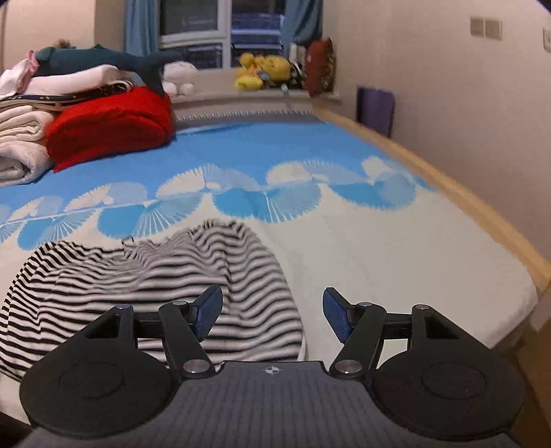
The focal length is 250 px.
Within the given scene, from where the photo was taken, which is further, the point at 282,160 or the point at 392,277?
the point at 282,160

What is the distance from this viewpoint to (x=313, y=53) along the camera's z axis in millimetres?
1299

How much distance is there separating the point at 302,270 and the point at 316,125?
986 millimetres

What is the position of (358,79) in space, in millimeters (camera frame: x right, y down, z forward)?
(539, -943, 1341)

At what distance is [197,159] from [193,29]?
185.1 centimetres

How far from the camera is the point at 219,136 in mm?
1015

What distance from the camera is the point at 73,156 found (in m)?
0.818

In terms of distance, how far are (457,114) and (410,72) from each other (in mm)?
375

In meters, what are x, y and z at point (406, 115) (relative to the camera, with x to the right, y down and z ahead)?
(0.713, -0.614, 1.135)

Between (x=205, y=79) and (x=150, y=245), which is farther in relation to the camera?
(x=205, y=79)

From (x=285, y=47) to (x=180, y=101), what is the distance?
3.209 ft

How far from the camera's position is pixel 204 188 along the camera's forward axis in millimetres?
636

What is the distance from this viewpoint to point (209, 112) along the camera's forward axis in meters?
1.352

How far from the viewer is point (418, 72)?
0.957m

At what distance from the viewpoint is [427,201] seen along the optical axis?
58.3 cm

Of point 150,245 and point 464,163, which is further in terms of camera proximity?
point 464,163

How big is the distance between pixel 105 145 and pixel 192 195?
23.31 inches

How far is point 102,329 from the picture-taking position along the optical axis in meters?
0.070

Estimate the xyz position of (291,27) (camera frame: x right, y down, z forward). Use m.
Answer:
(0.156, -1.589, 1.553)

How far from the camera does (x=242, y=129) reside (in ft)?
3.620

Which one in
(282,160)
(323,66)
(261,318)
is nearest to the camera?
(261,318)

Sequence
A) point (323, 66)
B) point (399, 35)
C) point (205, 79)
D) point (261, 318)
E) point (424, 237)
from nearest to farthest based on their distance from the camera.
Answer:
point (261, 318) < point (424, 237) < point (399, 35) < point (323, 66) < point (205, 79)

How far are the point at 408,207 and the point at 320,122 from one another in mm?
841
